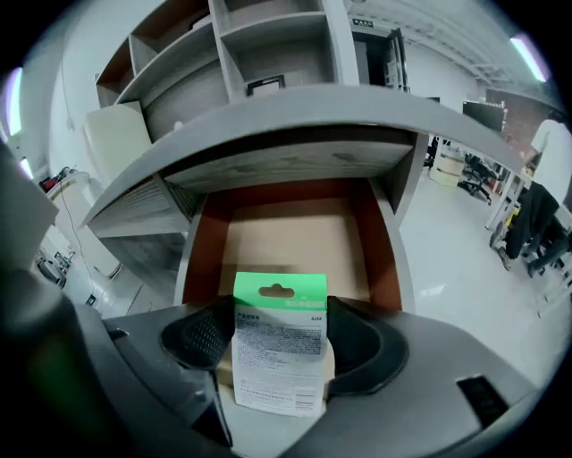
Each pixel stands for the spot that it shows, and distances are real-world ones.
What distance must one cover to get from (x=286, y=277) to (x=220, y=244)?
0.12m

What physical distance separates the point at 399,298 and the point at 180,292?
0.18m

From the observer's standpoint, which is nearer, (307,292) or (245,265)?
(307,292)

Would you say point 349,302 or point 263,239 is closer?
point 349,302

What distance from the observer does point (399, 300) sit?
66 mm

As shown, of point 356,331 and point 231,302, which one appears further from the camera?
point 231,302

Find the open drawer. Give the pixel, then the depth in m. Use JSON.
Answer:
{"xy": [382, 255], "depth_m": 0.094}

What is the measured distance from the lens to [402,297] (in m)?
0.07

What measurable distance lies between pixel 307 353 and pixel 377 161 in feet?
0.48

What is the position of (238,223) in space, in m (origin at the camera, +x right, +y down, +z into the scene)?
(-0.068, -0.008, 0.191)

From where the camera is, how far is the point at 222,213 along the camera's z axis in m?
0.18

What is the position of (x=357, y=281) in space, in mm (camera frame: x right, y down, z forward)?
(74, 54, 124)

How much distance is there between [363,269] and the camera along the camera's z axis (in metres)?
0.13

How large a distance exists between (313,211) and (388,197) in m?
0.09

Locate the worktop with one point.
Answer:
(295,115)

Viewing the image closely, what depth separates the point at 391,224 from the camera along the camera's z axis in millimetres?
87

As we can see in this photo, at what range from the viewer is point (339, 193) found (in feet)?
0.54

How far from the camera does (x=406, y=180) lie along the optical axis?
0.07 metres

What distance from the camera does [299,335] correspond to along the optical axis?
7.6cm
